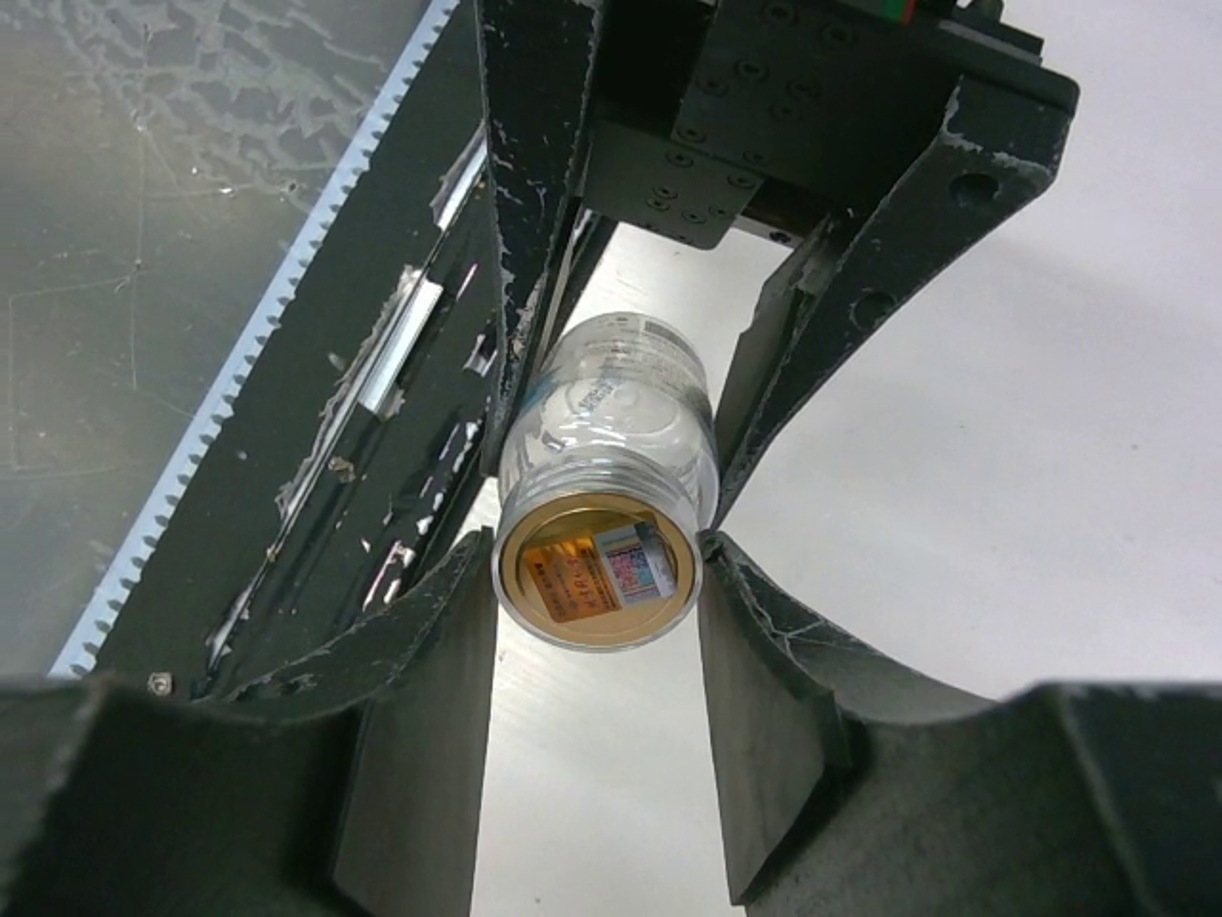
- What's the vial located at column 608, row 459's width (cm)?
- Maybe 5 centimeters.
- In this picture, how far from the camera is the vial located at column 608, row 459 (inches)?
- 6 inches from the camera.
